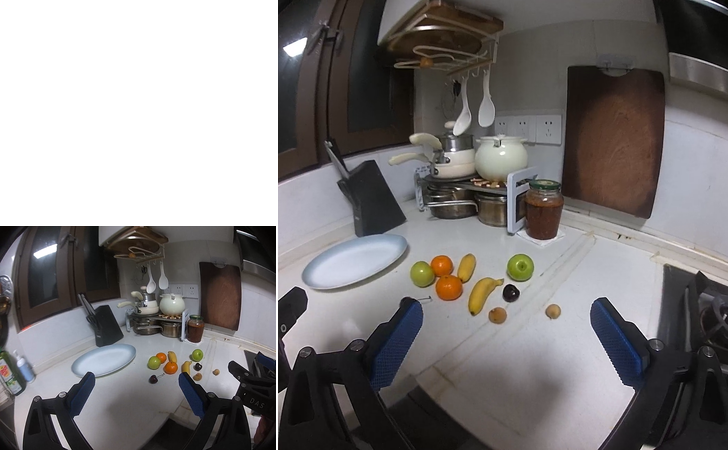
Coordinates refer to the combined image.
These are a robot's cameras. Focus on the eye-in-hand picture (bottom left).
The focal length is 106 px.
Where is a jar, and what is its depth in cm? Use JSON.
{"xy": [195, 328], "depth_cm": 49.5}
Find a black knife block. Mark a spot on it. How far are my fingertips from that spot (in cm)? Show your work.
Where the fingertips would meet: pixel (136, 370), depth ~ 13.1 cm
Black knife block: pixel (107, 326), depth ~ 56.4 cm
Ahead = object depth - fingertip depth = 56.4 - 13.1 = 43.3 cm
Right of the fingertips ~ -15.7 cm
Down from the fingertips ~ -12.8 cm
Distance = sqrt(ahead**2 + right**2 + down**2) = sqrt(43.3**2 + (-15.7)**2 + (-12.8)**2) = 47.8 cm
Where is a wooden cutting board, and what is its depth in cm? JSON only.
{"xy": [220, 295], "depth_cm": 41.4}
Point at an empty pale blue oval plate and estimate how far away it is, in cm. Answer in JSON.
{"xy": [103, 359], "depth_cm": 47.6}
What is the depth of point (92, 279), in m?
0.573
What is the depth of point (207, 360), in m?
0.387
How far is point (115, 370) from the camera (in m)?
0.401
